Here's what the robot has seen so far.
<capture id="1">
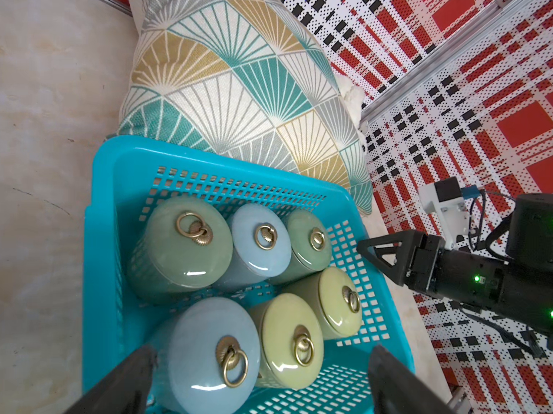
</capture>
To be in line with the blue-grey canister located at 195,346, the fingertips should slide four centimetres to the left.
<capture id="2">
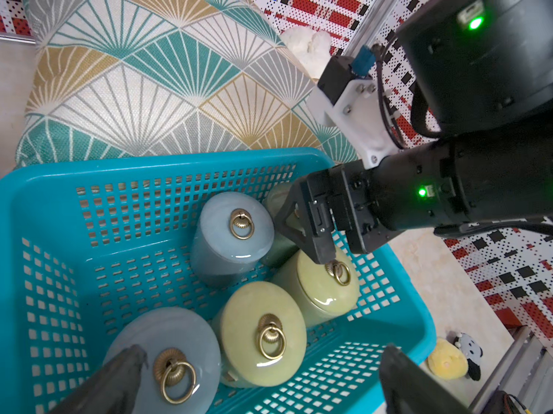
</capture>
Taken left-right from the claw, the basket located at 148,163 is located ten centimetres to the left.
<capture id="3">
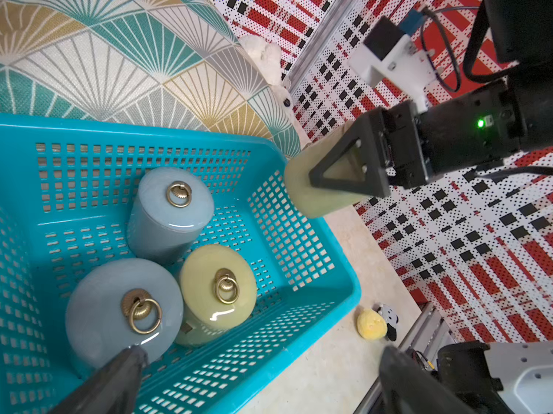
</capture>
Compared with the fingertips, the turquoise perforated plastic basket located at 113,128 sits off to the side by fourteen centimetres to the left.
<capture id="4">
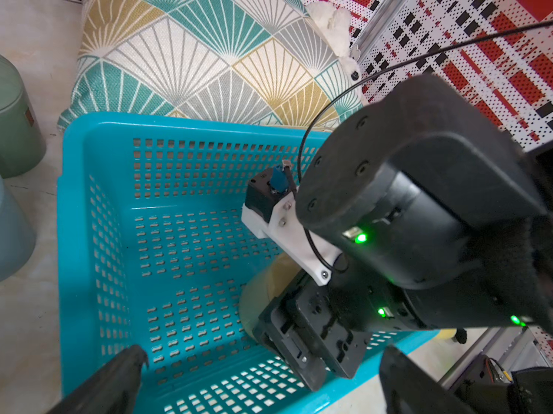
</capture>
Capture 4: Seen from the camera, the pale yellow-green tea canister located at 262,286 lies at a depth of twenty-five centimetres.
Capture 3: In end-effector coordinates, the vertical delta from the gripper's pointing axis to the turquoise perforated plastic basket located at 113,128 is five centimetres up.
